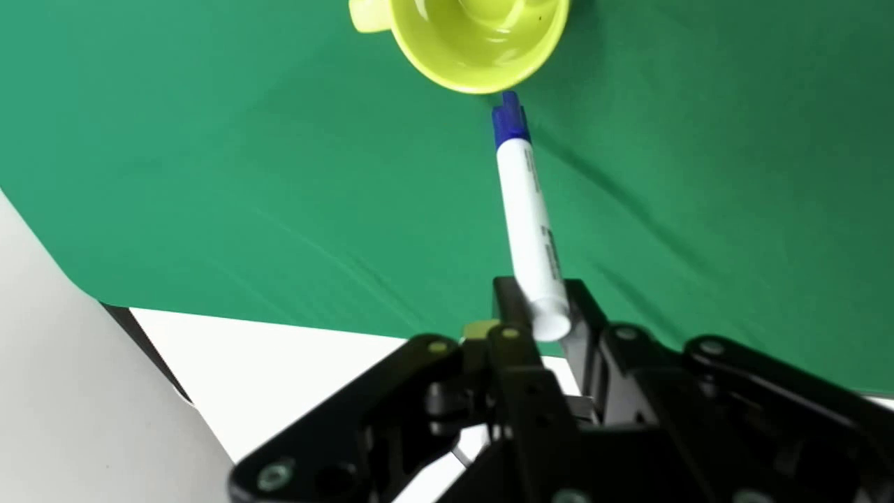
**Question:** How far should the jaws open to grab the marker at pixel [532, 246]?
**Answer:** 14 millimetres

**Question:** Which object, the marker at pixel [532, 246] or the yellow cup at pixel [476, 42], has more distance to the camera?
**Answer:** the yellow cup

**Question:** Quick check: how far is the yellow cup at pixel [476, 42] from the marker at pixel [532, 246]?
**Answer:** 175 millimetres

